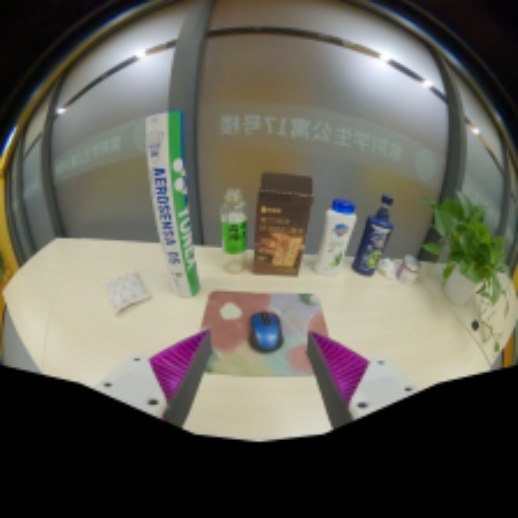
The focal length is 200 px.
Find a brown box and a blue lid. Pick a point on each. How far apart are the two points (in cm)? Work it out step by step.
Brown box: at (285, 202), depth ≈ 40.9 cm
Blue lid: at (338, 206), depth ≈ 42.8 cm
Difference in the image plane ≈ 12.7 cm
Depth difference = 42.8 - 40.9 = 1.9 cm
Total distance = sqrt(difference in the image plane^2 + depth difference^2) = sqrt(12.7^2 + 1.9^2) = 12.8 cm
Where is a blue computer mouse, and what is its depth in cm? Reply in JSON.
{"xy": [267, 334], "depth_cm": 33.7}
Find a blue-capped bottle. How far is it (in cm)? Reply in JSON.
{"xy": [375, 234], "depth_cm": 45.8}
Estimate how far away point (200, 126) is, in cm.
49.8
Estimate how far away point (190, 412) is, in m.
0.23
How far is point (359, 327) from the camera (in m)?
0.39
